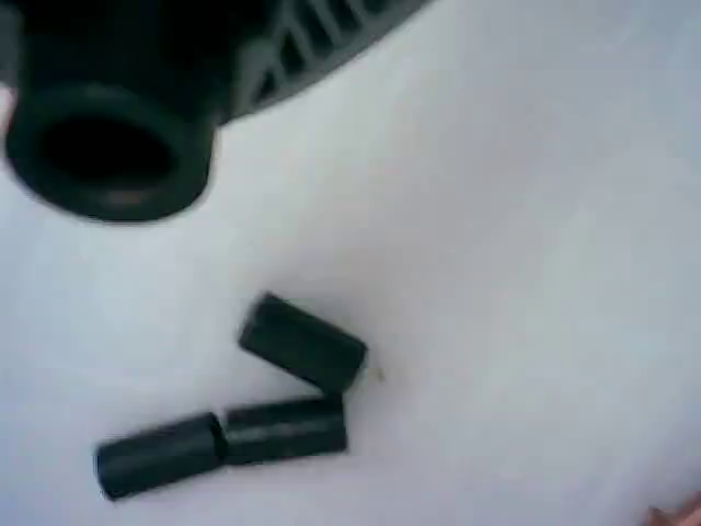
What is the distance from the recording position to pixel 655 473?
0.263m

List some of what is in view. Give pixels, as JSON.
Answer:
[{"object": "black sleeve", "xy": [111, 148]}]

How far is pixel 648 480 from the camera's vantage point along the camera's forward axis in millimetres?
262

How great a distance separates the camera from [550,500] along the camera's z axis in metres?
0.258
